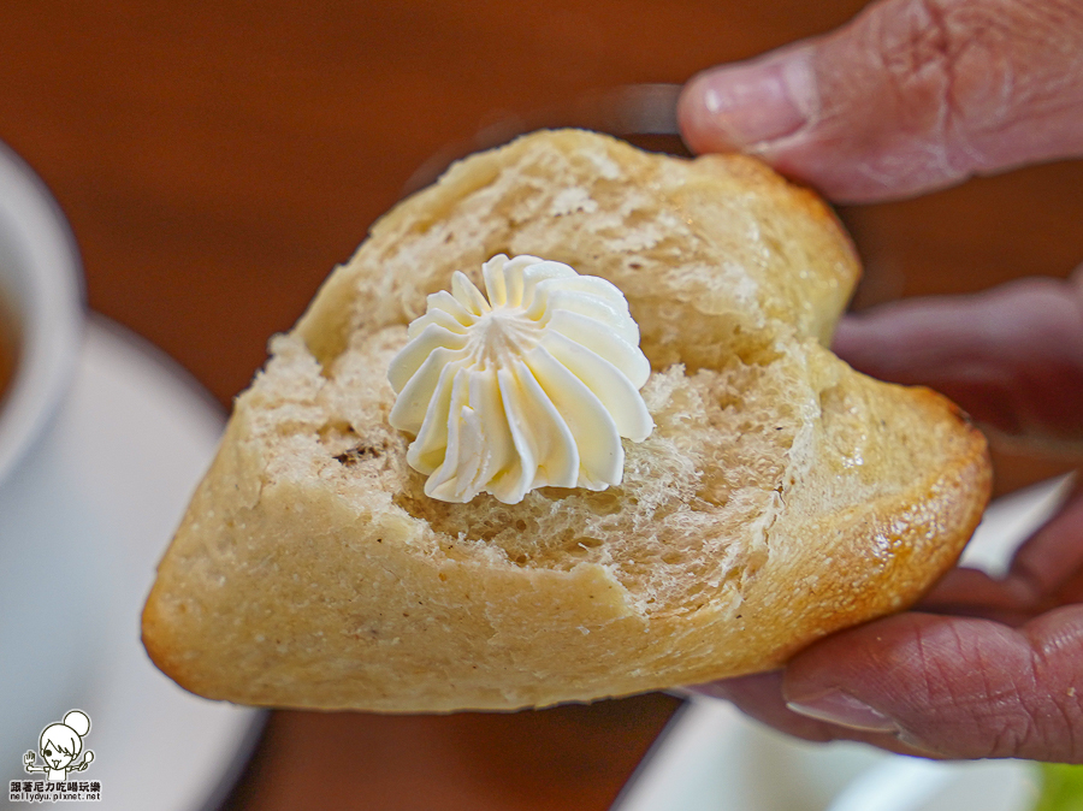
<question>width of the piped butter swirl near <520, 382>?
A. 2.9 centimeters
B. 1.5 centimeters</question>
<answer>A</answer>
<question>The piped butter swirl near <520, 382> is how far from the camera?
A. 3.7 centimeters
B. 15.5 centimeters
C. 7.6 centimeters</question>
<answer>B</answer>
